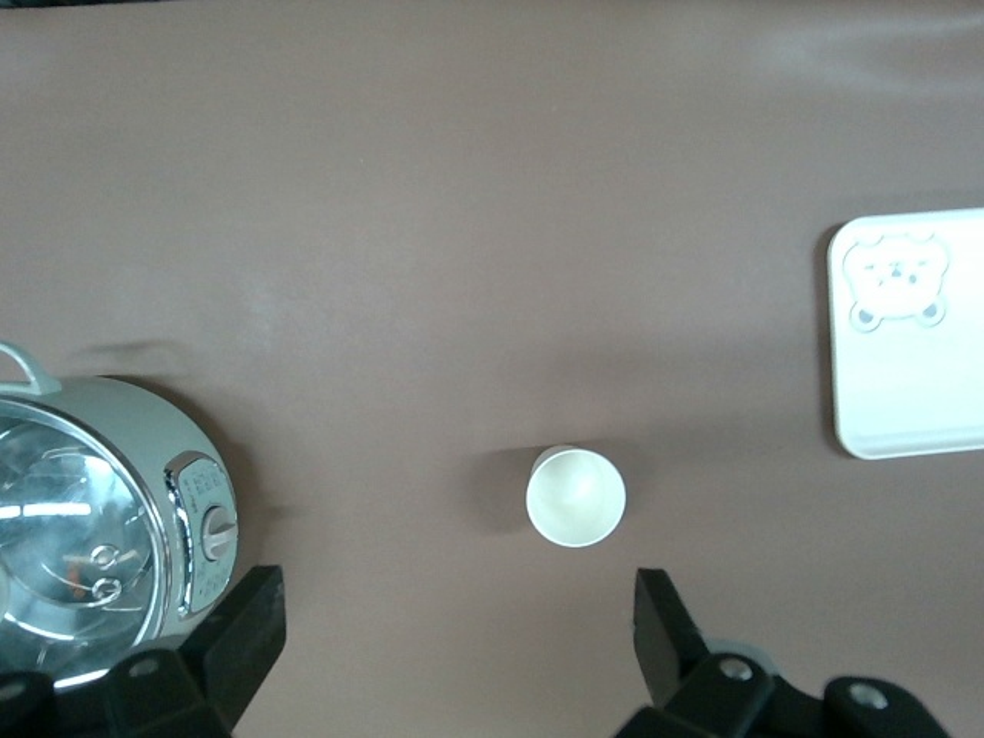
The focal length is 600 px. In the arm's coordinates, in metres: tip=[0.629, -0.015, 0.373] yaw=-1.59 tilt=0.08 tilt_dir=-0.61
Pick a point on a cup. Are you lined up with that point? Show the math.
Cup: at (575, 491)
Spot straight below the gripper: (467, 436)
Error right in the picture ~ 0.088 m
Error up in the picture ~ -0.040 m
Picture right, in the arm's axes = (cos(yaw), sin(yaw)) = (cos(-1.59), sin(-1.59)) = (-0.019, -1.000)
Picture up, in the arm's axes = (-sin(yaw), cos(yaw)) = (1.000, -0.019)
Move = error right * picture right + error up * picture up = 0.088 * (-0.019, -1.000) + (-0.040) * (1.000, -0.019) = (-0.042, -0.087) m
Target = tip + move = (0.629, -0.015) + (-0.042, -0.087) = (0.587, -0.102) m
Distance to move = sqrt((-0.042)**2 + (-0.087)**2) = 0.097 m
Lined up (within 0.02 m)? 0.097 >= 0.02, so no
